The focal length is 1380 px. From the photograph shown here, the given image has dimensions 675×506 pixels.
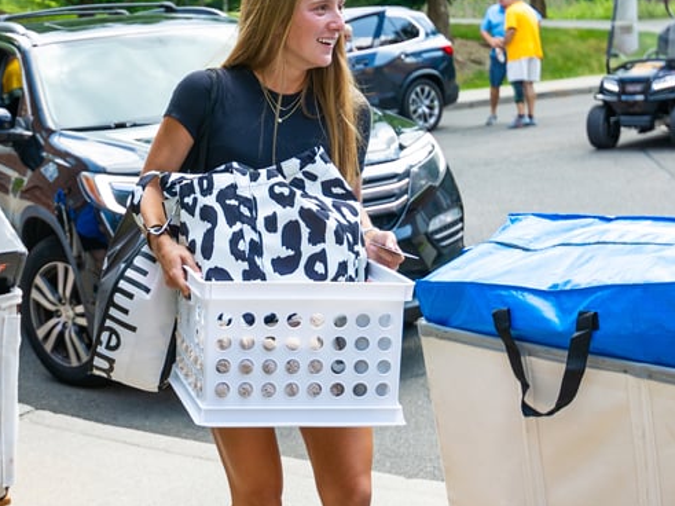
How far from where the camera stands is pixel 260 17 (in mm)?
3462

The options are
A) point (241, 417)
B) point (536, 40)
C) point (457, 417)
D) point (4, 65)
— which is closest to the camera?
point (241, 417)

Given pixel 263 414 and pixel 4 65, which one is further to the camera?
pixel 4 65

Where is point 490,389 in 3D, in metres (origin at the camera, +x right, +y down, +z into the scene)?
(0.39, 0.35, 3.70)

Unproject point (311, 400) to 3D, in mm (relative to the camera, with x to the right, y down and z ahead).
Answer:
(-62, 338, 3203)

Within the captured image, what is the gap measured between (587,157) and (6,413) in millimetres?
10900

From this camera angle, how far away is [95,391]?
6.98m

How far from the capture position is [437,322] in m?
3.78

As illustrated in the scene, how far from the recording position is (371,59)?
18.5 meters

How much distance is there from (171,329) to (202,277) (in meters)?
0.23

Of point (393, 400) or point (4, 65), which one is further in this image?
point (4, 65)

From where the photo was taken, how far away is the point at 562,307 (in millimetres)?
3508

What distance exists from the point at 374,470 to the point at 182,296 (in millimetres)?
2503

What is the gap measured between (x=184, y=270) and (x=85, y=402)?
368cm

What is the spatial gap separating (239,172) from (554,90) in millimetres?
20912

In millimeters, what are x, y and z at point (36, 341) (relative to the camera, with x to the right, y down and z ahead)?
(-1603, 478, 7280)

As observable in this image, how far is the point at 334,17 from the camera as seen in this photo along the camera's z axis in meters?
3.43

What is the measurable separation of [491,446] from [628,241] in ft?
2.10

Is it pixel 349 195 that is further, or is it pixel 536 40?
pixel 536 40

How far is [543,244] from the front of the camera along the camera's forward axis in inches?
152

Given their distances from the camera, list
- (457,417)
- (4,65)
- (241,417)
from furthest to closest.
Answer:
(4,65) → (457,417) → (241,417)

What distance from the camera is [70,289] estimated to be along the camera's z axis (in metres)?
7.04

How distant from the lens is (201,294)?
3113mm
